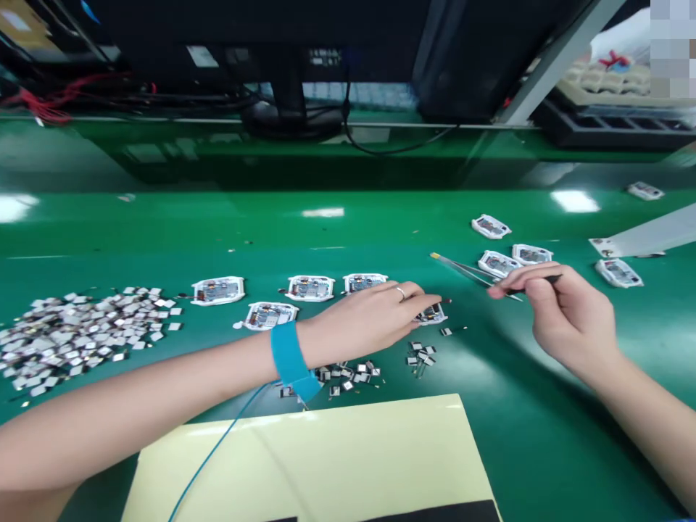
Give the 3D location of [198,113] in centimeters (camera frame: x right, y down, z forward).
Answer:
(-27.9, -36.5, 43.9)

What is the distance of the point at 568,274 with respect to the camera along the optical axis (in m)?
0.161

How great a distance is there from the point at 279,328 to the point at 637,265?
1.567 feet

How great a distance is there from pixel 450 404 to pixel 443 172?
72.1 centimetres

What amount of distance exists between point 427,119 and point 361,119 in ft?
0.463

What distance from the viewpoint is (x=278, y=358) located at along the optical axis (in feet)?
0.514

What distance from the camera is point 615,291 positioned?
0.902 feet

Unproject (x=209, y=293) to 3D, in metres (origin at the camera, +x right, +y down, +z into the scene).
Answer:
(-0.149, 0.047, 0.247)

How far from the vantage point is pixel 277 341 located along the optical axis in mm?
165

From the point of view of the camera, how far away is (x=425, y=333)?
237 mm

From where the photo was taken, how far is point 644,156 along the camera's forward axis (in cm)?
45.4

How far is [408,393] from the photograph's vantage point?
0.663ft

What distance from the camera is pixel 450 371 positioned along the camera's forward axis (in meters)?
0.214

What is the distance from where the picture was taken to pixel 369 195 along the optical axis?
0.720 meters

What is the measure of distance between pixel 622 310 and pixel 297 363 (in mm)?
383

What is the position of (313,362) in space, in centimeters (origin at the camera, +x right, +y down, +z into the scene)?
(-2.5, 9.8, 16.2)
